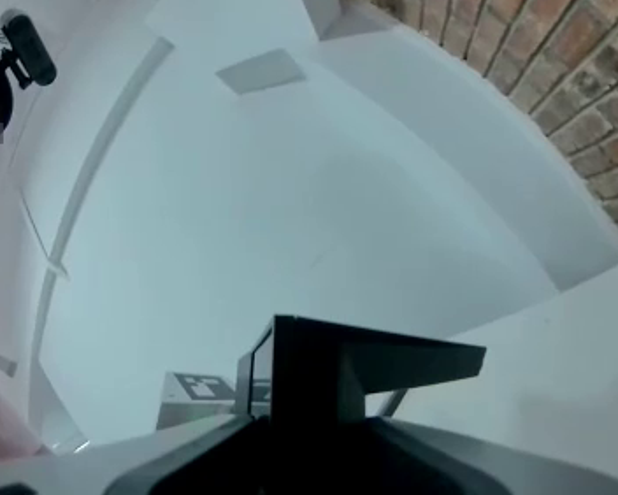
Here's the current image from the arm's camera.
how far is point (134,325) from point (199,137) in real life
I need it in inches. 31.8 inches.
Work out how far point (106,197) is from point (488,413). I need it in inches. 55.3 inches.
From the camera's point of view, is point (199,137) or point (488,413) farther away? Point (199,137).
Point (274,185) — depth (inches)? 30.8 inches.
